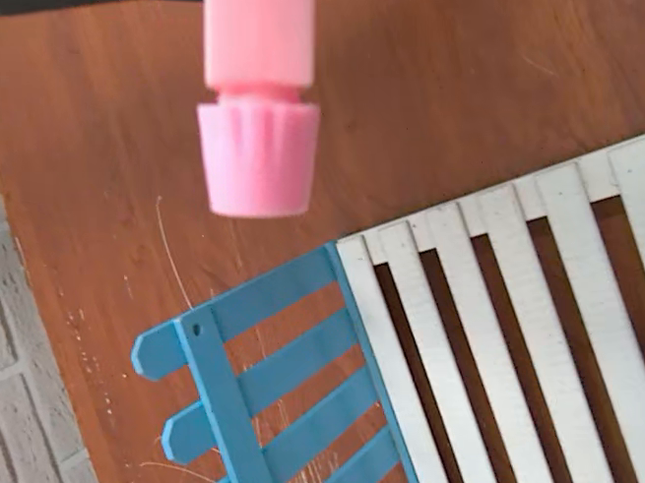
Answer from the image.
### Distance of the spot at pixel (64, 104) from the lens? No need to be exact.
64 centimetres

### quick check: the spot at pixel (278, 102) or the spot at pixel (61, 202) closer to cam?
The spot at pixel (278, 102)

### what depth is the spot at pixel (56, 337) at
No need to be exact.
72 centimetres

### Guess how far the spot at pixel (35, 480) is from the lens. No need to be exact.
66 centimetres

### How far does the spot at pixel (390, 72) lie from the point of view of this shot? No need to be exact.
40 centimetres

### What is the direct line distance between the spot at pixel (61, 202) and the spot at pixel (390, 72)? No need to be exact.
43 centimetres

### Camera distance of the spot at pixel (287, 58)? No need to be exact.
8 centimetres

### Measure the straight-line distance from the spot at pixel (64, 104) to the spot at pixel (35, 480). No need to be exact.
36 centimetres

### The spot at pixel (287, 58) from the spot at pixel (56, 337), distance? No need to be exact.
71 centimetres

